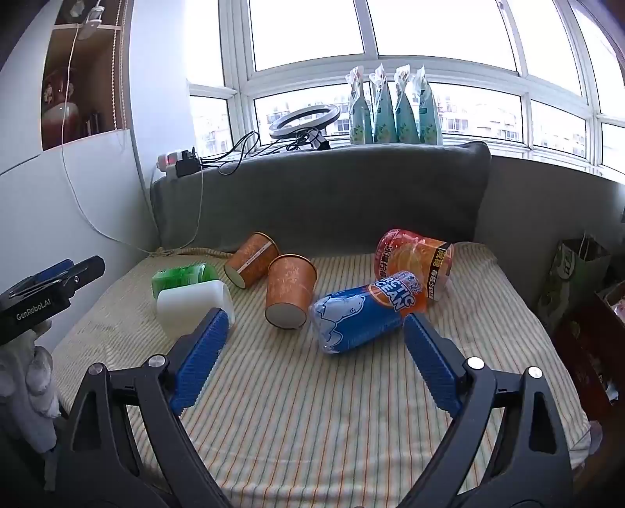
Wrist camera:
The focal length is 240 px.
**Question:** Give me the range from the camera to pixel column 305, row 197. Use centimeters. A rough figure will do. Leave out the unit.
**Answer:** 48

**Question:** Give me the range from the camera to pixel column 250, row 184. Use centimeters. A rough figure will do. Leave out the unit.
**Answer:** 49

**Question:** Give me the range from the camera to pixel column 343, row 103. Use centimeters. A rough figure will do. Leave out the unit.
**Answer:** 107

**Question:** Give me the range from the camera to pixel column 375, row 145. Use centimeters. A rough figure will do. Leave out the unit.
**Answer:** 43

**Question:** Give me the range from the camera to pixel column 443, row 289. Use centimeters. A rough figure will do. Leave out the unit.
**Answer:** 30

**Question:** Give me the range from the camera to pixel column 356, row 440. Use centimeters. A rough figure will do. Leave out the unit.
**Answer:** 15

